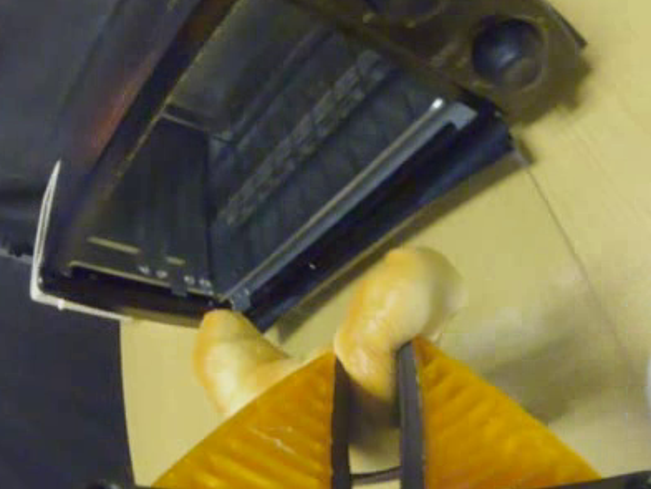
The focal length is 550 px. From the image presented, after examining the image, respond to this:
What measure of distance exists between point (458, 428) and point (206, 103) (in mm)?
446

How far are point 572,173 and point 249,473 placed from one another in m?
0.24

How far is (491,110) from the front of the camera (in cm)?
25.8

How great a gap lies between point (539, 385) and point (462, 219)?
0.12 meters

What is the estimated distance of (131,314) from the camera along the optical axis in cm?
33.4

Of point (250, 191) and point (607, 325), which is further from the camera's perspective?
point (250, 191)

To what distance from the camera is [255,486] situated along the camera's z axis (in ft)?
0.29

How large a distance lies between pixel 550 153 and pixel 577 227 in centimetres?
5.3

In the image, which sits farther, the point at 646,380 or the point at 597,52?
the point at 597,52

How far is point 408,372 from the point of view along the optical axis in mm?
129

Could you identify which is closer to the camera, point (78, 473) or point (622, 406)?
point (622, 406)

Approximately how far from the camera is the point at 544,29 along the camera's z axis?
217 mm

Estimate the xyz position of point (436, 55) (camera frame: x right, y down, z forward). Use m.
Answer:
(0.049, -0.094, 0.217)

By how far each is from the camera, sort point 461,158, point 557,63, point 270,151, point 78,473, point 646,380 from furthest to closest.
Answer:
point 78,473 > point 270,151 > point 461,158 > point 557,63 > point 646,380

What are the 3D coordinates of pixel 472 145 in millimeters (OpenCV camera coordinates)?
(80, -59, 273)

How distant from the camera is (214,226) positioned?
1.314 feet

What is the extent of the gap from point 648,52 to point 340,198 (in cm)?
20.2

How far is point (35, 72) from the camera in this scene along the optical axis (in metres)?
0.69

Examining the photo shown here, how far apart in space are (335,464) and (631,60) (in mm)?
265

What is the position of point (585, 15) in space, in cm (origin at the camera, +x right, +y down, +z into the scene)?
(15.8, -15.1, 26.4)

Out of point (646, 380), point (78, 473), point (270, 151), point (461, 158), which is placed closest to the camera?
point (646, 380)

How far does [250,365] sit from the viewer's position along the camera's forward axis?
0.16 meters

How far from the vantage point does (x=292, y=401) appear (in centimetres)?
12.2
